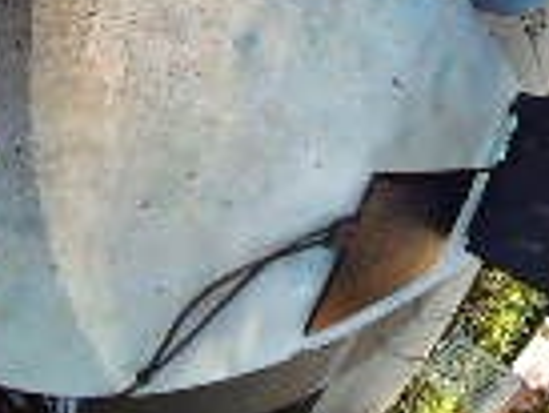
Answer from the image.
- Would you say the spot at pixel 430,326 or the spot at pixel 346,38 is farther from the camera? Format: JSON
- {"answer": "spot at pixel 430,326"}
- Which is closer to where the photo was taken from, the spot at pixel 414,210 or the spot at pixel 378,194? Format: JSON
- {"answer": "spot at pixel 378,194"}
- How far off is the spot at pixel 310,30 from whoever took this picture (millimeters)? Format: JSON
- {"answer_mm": 198}
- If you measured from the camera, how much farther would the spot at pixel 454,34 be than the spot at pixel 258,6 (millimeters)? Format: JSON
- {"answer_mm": 132}
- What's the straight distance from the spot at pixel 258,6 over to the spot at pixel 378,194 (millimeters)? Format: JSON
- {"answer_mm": 236}
